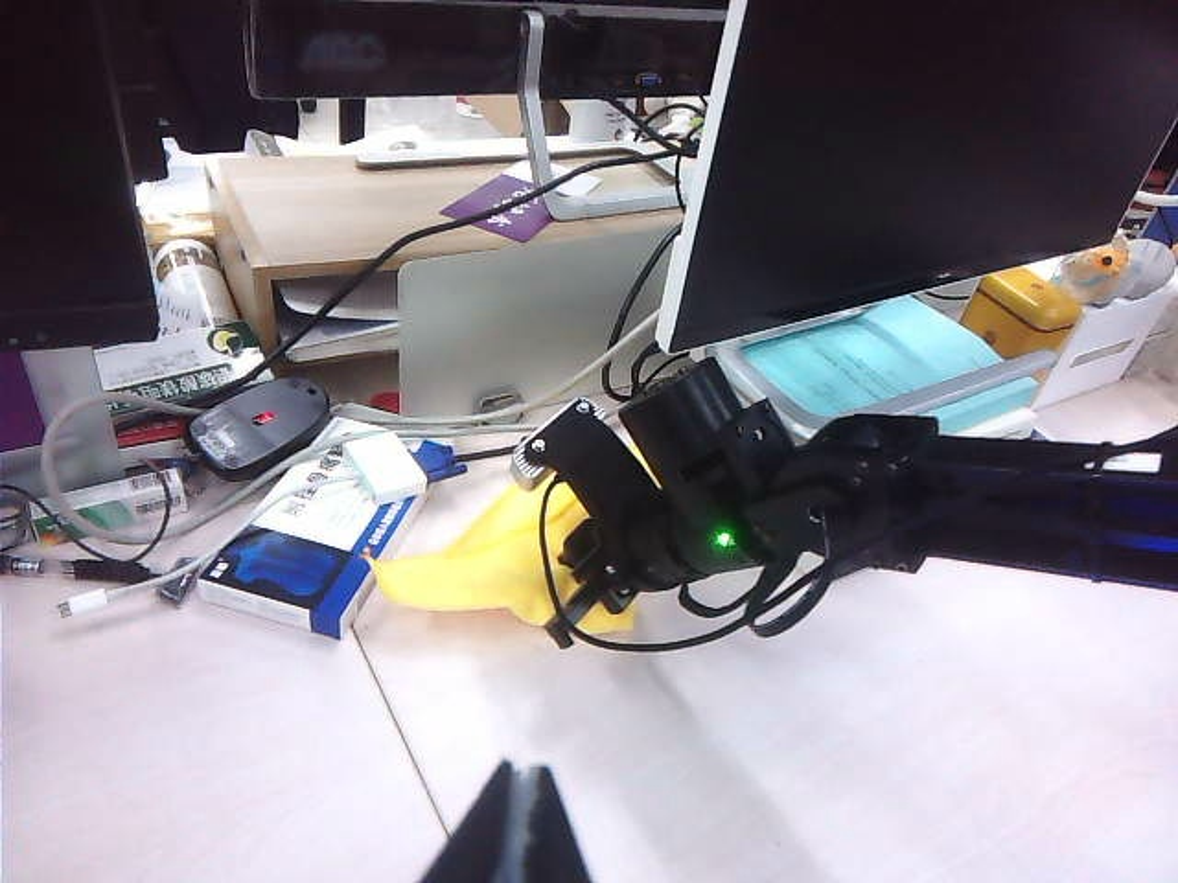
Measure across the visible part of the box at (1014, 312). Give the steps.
Actual span ≈ 9.2 cm
Opposite edges: (978, 290), (1063, 341)
Span in the image = √((1063 - 978)² + (341 - 290)²) = 99 px
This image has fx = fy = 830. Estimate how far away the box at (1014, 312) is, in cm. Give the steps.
Depth = focal length · actual span / span in the image = 830 · 9.2 / 99 = 77.1 cm
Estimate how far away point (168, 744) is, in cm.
47.1
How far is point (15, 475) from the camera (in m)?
0.538
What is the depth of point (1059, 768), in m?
0.546
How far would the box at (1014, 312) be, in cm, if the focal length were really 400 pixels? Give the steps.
Depth = focal length · actual span / span in the image = 400 · 9.2 / 99 = 37.2 cm
